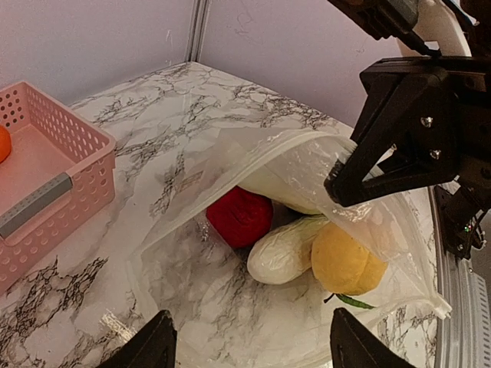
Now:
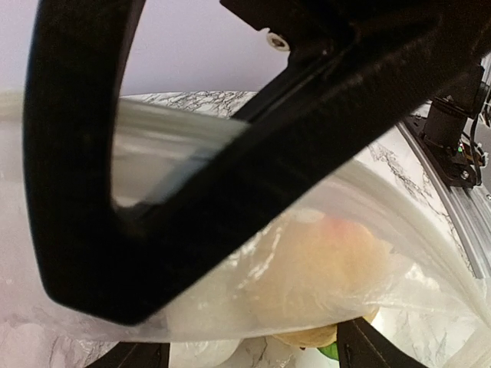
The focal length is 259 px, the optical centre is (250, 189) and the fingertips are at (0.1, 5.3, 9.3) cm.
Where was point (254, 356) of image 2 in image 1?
[299, 292]
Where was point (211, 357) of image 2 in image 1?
[277, 274]
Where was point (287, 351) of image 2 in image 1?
[318, 297]
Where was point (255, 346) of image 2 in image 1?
[301, 288]
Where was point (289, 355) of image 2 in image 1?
[318, 299]
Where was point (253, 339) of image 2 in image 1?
[301, 283]
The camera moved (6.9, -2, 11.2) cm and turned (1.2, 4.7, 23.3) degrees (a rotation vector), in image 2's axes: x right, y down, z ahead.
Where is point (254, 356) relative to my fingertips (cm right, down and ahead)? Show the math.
In image 1: (299, 292)
Lens distortion: too large to triangulate
Estimated depth ~ 14.4 cm
Right of the camera ~ 0.3 cm
Down from the camera ~ 10.8 cm
From the fingertips = (right, down, depth) - fingertips = (0.3, 10.8, 14.4) - (0.1, 5.3, 9.3) = (0.2, 5.5, 5.1) cm
Between the fingers? no
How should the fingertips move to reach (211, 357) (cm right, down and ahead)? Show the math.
In image 1: (277, 274)
Lens distortion: too large to triangulate
Estimated depth ~ 13.8 cm
Right of the camera ~ -2.4 cm
Down from the camera ~ 10.6 cm
From the fingertips = (right, down, depth) - fingertips = (-2.4, 10.6, 13.8) - (0.1, 5.3, 9.3) = (-2.5, 5.3, 4.5) cm
Between the fingers? no
